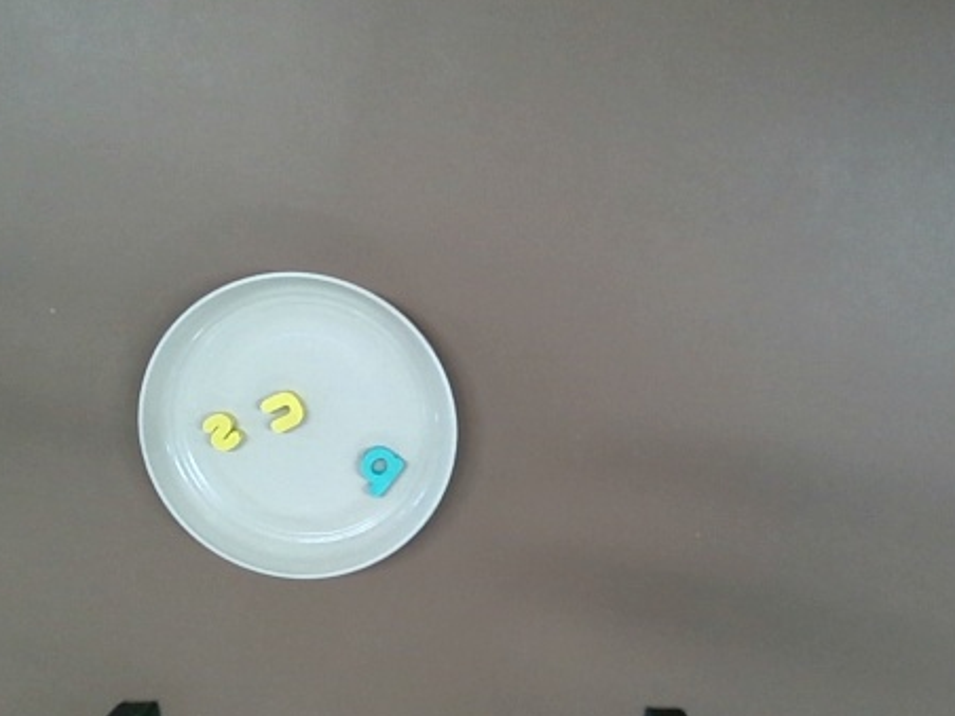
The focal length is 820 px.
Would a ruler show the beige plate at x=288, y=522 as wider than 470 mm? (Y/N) N.
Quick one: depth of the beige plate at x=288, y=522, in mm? Approx. 549 mm.
